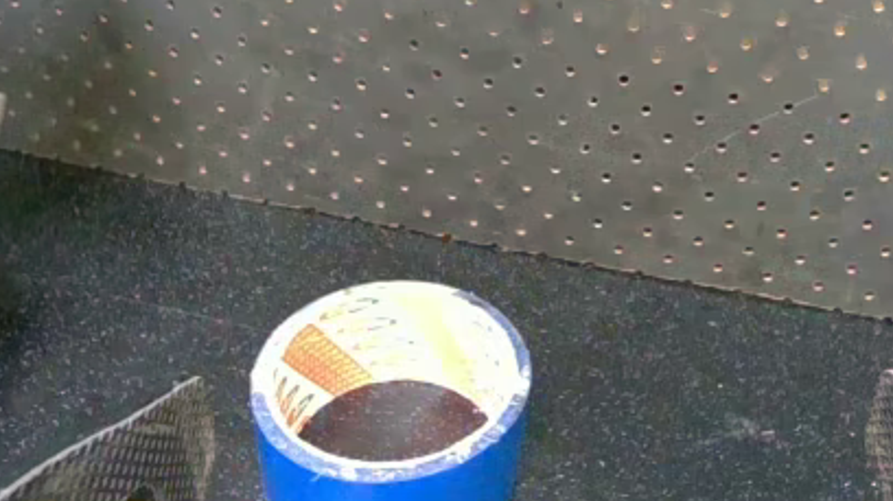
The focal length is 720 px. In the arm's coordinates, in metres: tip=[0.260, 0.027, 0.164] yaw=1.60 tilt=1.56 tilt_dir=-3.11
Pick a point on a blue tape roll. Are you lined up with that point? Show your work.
Blue tape roll: pixel (390, 408)
Where the gripper would land, going straight down: below the image
Offset right in the image: about -0.045 m
Offset up in the image: about 0.125 m
Image right, in the arm's axes = (cos(yaw), sin(yaw)) = (cos(1.60), sin(1.60)) = (-0.029, 1.000)
Image up, in the arm's axes = (-sin(yaw), cos(yaw)) = (-1.000, -0.029)
Move = offset right * image right + offset up * image up = -0.045 * (-0.029, 1.000) + 0.125 * (-1.000, -0.029) = (-0.124, -0.049) m
New position = tip + move = (0.260, 0.027) + (-0.124, -0.049) = (0.136, -0.022) m
Length of the move = sqrt((-0.124)^2 + (-0.049)^2) = 0.133 m
Lined up (within 0.02 m)? 0.133 >= 0.02, so no
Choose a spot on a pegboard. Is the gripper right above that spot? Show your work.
Pegboard: pixel (834, 92)
Where the gripper would land, going straight down: below the image
Offset right in the image: about 0.133 m
Offset up in the image: about 0.228 m
Image right, in the arm's axes = (cos(yaw), sin(yaw)) = (cos(1.60), sin(1.60)) = (-0.029, 1.000)
Image up, in the arm's axes = (-sin(yaw), cos(yaw)) = (-1.000, -0.029)
Move = offset right * image right + offset up * image up = 0.133 * (-0.029, 1.000) + 0.228 * (-1.000, -0.029) = (-0.232, 0.126) m
New position = tip + move = (0.260, 0.027) + (-0.232, 0.126) = (0.028, 0.153) m
Length of the move = sqrt((-0.232)^2 + 0.126^2) = 0.264 m
Lined up (within 0.02 m)? 0.264 >= 0.02, so no
